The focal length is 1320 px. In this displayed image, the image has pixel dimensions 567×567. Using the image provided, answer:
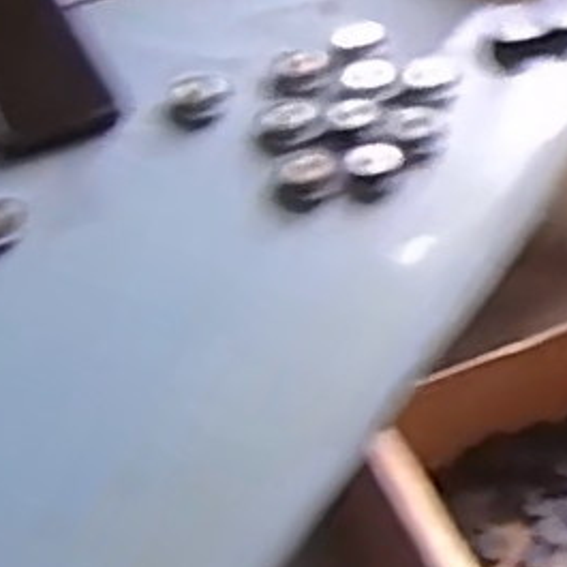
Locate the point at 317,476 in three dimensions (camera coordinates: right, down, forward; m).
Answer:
(0.016, 0.091, 0.615)

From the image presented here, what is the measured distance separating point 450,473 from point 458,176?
0.658 metres

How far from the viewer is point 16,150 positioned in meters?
0.732

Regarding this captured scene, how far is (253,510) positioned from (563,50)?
0.368 metres

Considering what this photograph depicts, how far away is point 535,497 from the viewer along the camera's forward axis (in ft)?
4.512

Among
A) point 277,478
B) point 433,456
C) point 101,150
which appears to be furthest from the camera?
point 433,456

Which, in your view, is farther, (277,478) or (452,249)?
(452,249)

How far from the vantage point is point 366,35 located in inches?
30.69

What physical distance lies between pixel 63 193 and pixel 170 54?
0.116 m

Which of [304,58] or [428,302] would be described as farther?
[304,58]

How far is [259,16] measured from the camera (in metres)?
0.819

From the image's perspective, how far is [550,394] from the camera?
53.13 inches

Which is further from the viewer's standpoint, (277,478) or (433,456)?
(433,456)

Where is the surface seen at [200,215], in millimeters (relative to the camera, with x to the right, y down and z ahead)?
(-44, -36, 695)

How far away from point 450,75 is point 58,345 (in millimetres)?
291

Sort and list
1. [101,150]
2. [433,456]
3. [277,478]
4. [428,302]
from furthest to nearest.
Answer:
[433,456] → [101,150] → [428,302] → [277,478]

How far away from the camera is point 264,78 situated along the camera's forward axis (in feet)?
2.508

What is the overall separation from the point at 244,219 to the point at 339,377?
0.384 feet

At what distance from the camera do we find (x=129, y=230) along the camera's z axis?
2.257 feet

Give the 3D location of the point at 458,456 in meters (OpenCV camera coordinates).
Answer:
(0.178, 0.175, 1.320)

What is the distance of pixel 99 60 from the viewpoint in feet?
2.525

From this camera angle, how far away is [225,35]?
80.1 cm

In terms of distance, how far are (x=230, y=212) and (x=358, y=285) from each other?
0.273 feet
